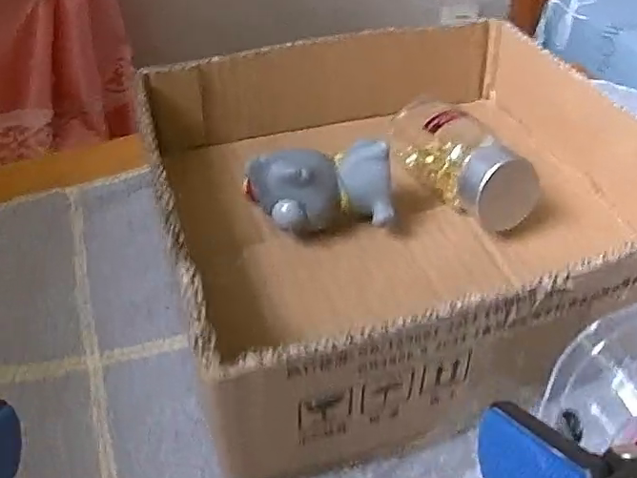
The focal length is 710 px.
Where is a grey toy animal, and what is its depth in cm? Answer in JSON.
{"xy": [307, 190], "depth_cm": 33.4}
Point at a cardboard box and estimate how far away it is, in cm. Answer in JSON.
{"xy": [339, 345], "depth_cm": 22.5}
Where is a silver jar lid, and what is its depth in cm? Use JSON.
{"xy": [498, 190], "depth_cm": 32.8}
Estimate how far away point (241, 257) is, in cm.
34.9
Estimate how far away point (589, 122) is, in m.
0.368
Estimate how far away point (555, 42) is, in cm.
99.1
